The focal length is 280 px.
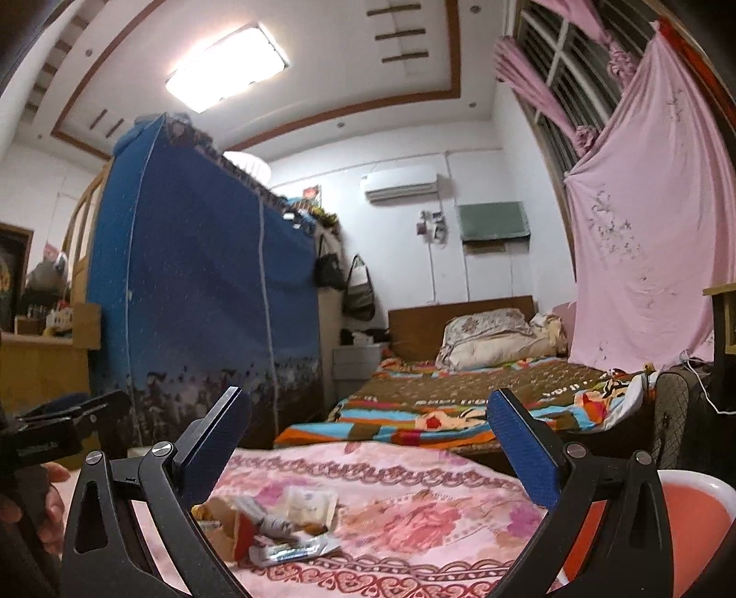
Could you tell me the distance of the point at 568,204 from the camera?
59.27 inches

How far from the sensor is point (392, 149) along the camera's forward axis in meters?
2.936

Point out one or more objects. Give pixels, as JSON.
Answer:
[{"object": "orange bin", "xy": [689, 528]}]

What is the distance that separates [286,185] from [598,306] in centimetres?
347.1

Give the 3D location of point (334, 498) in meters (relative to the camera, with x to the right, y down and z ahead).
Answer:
(-0.033, 0.209, 0.258)

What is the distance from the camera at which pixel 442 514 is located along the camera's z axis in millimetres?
214

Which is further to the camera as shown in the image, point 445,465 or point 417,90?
point 417,90

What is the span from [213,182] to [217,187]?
3.4 cm

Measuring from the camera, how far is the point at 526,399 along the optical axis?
96.4cm

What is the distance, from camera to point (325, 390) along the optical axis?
2.109m

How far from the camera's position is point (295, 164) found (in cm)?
327.2

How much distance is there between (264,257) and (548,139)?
2.207 meters

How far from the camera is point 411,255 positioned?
2778 mm

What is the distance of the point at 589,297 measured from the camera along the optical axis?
1336 millimetres

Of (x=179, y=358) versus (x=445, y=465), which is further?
(x=179, y=358)

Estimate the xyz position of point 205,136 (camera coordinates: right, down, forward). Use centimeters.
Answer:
(-73.1, -78.3, 97.7)

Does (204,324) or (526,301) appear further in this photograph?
(526,301)

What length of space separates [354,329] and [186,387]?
1999mm
